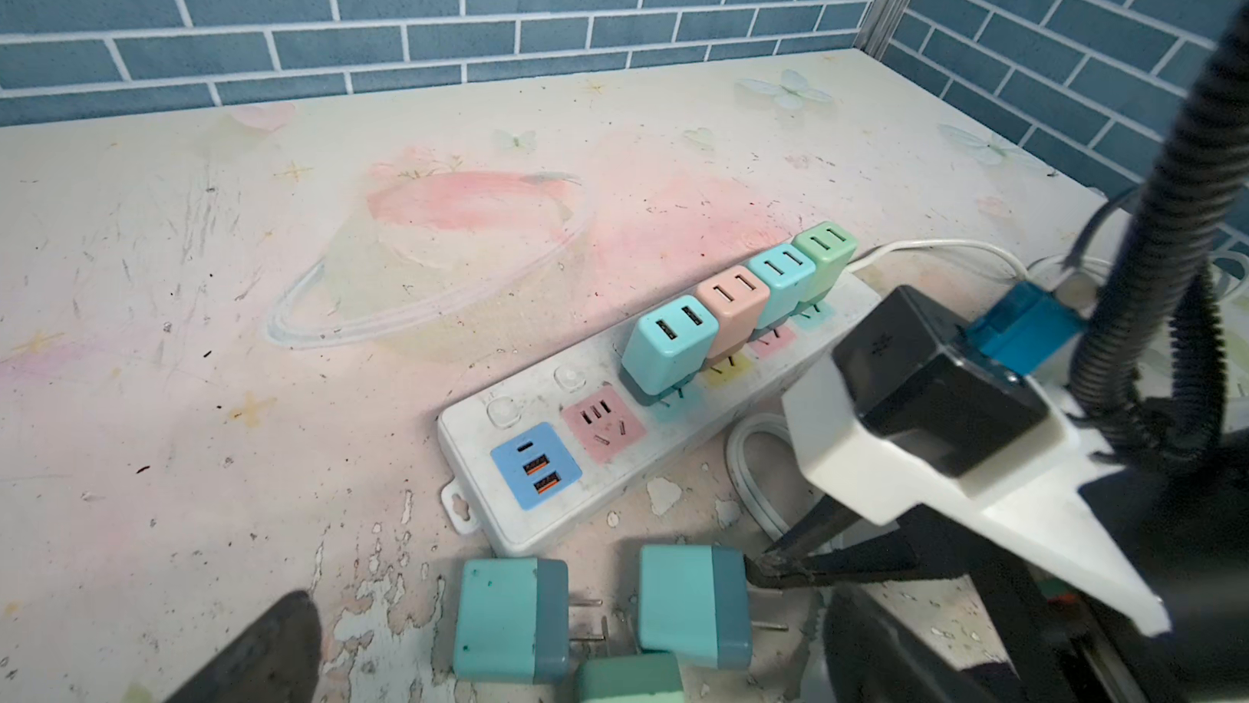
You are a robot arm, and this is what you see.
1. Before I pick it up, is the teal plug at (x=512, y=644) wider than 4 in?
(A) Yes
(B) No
B
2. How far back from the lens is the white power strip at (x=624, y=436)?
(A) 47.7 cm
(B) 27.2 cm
B
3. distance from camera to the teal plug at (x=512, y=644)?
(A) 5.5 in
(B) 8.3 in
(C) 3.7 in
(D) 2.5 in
B
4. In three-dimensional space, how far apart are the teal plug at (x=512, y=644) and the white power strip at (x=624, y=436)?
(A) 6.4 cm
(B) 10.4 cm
B
